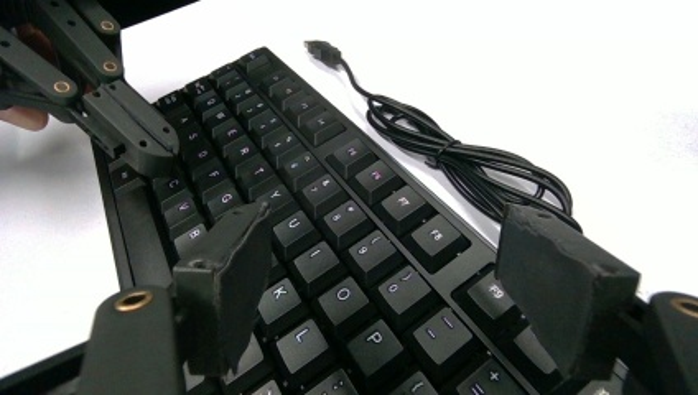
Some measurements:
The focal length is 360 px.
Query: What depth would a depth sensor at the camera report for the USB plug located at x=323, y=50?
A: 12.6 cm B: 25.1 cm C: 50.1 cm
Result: B
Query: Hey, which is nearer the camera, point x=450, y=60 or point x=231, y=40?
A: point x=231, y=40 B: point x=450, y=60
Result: B
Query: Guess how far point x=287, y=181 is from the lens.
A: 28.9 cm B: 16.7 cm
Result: B
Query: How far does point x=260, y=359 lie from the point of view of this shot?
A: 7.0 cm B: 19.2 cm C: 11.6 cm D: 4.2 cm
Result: C
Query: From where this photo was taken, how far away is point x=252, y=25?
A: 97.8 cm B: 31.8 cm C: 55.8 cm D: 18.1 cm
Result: B
